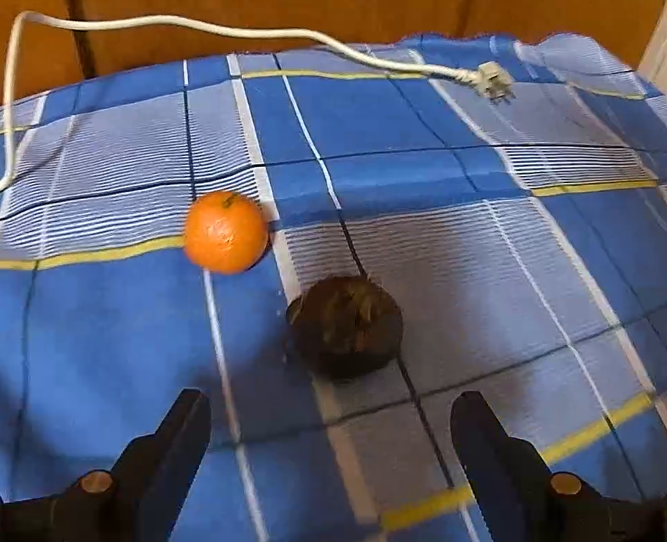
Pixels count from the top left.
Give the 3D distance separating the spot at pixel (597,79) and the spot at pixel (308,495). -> 54.3 centimeters.
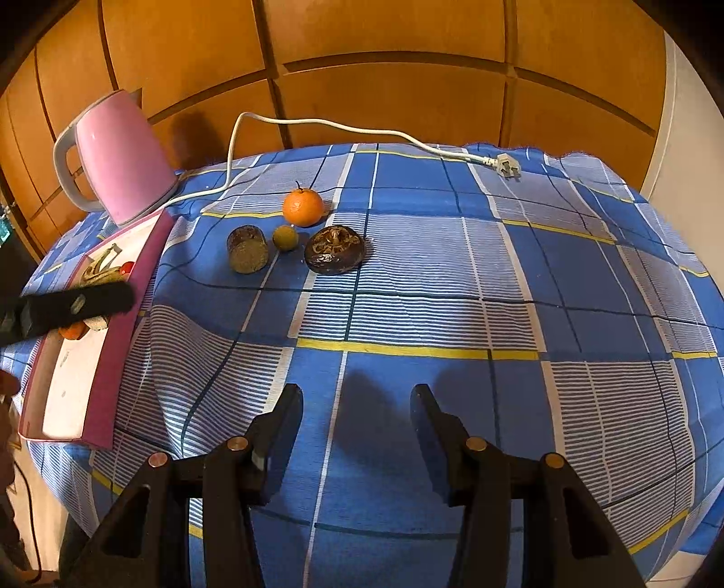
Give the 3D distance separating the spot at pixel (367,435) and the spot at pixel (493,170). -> 37.1 centimeters.
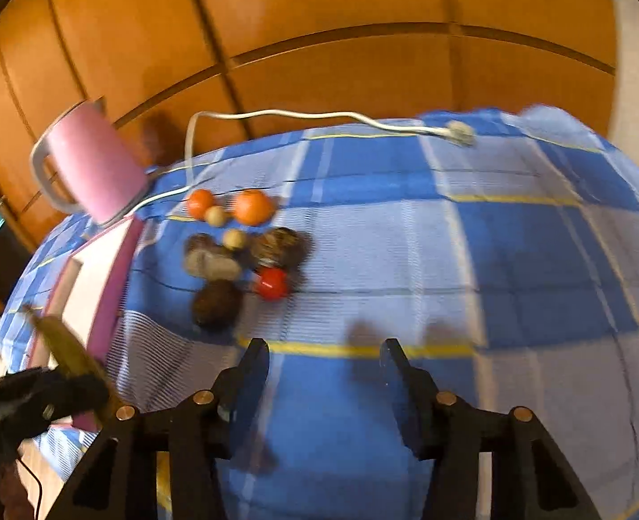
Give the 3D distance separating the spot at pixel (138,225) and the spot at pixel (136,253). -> 6.9 centimeters.
